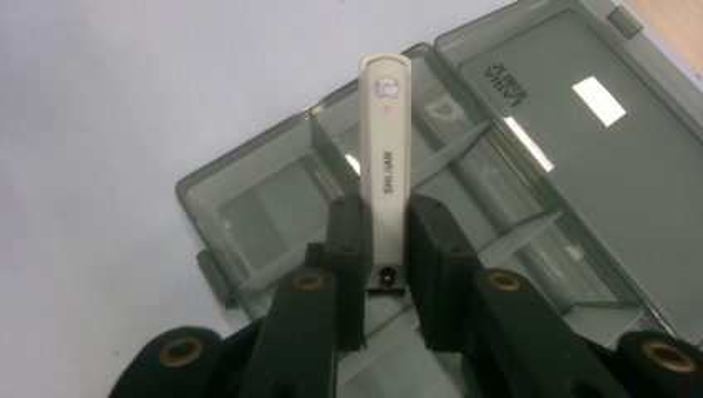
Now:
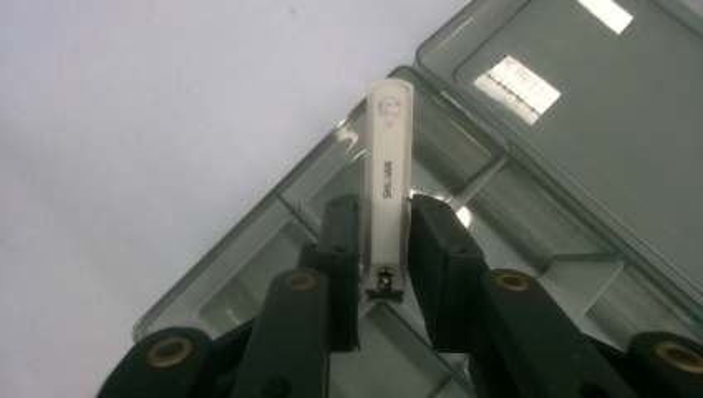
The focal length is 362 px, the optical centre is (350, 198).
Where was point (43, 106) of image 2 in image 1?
[119, 23]
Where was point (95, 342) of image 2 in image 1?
[117, 218]
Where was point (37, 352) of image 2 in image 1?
[65, 216]
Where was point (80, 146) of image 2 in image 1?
[143, 60]
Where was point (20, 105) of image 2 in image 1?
[100, 18]
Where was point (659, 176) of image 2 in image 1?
[611, 179]
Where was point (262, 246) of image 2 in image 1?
[280, 168]
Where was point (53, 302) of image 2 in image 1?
[89, 179]
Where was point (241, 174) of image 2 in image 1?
[274, 110]
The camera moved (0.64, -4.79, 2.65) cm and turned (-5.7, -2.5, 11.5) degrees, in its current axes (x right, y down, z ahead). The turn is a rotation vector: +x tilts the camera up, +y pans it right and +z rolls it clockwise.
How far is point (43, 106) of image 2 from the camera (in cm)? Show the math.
In image 1: (119, 23)
Lens distortion: small
Corrected for the turn = (119, 23) rotated by (5.7, 2.5, -11.5) degrees = (96, 33)
Disparity in y = 33 − 106 = -73 px
Pixels from centre = 33 − 198 = -165 px
Depth = (focal length × move down − pixels from centre × move ahead) / disparity = (362 × (-4.79) − (-165) × 2.65) / (-73) = (-1733.98 − (-437.25)) / (-73) = -1296.73 / (-73) = 17.8 cm
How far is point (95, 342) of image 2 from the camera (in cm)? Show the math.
In image 1: (117, 218)
Lens distortion: small
Corrected for the turn = (117, 218) rotated by (5.7, 2.5, -11.5) degrees = (145, 225)
Disparity in y = 225 − 342 = -117 px
Pixels from centre = 225 − 198 = 27 px
Depth = (focal length × move down − pixels from centre × move ahead) / disparity = (362 × (-4.79) − 27 × 2.65) / (-117) = (-1733.98 − 71.55) / (-117) = -1805.53 / (-117) = 15.4 cm
